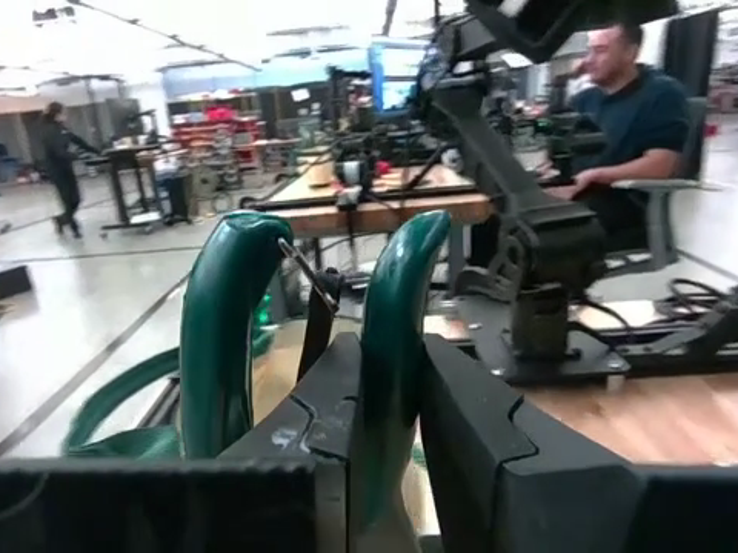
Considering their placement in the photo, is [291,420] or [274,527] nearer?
[274,527]

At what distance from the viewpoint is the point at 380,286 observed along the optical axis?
3.77 inches

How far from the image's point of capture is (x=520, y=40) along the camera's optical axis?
277 mm

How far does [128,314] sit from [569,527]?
11.040 ft

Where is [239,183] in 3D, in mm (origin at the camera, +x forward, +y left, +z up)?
(5092, 1351, 961)

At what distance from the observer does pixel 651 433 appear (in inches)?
16.00

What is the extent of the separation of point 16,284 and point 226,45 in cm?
284.1

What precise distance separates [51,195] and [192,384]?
592.1 cm

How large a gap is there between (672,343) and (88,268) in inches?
176.93

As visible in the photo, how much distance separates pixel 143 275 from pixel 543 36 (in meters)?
3.94

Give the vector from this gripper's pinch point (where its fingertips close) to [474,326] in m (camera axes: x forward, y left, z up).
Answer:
(0.455, -0.113, -0.036)

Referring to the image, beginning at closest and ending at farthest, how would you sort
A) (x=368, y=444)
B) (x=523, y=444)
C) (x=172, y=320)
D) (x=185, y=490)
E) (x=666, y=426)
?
(x=185, y=490), (x=523, y=444), (x=368, y=444), (x=666, y=426), (x=172, y=320)

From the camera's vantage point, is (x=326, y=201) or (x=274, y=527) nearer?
(x=274, y=527)

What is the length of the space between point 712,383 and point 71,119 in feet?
18.24

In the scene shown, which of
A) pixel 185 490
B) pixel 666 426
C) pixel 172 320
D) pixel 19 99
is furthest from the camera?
pixel 19 99

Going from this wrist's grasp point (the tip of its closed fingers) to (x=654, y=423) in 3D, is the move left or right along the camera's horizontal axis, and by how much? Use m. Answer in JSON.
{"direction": "right", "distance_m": 0.230}

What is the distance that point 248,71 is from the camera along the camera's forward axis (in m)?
4.79

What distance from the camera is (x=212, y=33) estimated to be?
463.4cm

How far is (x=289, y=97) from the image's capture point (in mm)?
4880

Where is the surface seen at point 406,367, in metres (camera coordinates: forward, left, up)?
(0.094, -0.007, -0.017)

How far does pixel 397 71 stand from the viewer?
8.379 feet

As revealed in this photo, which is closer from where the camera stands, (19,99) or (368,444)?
(368,444)

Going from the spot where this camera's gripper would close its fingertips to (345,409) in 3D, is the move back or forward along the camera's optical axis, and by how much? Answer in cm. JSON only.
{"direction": "back", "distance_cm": 3.8}

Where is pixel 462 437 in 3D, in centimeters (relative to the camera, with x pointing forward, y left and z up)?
(7.5, -1.4, -2.4)

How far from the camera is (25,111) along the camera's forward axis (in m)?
4.55

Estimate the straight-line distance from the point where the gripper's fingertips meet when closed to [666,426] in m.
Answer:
0.40

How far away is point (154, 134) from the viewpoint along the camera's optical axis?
4858mm
